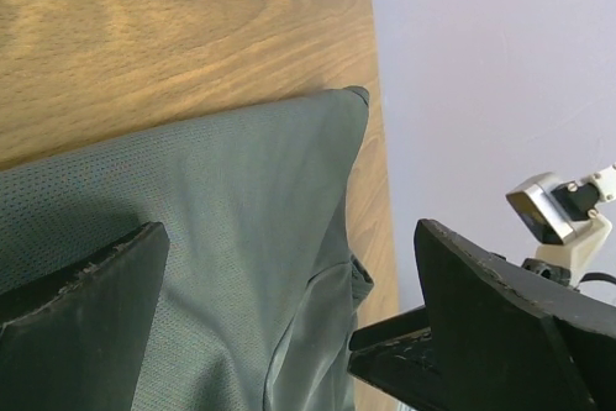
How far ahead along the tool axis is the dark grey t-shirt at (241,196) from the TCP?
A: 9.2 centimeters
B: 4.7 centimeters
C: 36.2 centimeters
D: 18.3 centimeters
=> B
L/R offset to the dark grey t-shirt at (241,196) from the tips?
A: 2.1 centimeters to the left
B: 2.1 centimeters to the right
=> A
